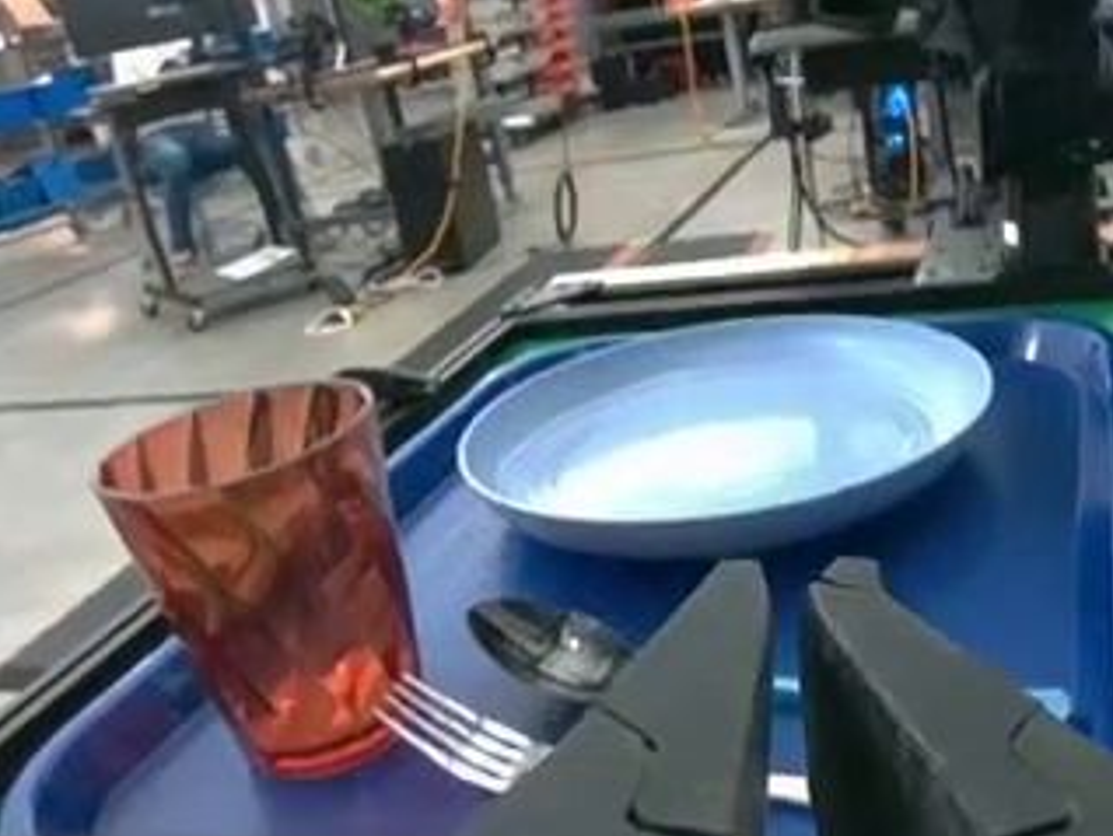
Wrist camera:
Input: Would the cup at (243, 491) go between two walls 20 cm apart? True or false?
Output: True
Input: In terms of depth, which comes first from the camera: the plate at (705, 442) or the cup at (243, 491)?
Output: The cup
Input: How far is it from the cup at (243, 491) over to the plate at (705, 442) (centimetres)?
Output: Roughly 27.9 cm
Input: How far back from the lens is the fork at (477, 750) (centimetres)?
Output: Roughly 37.6 cm
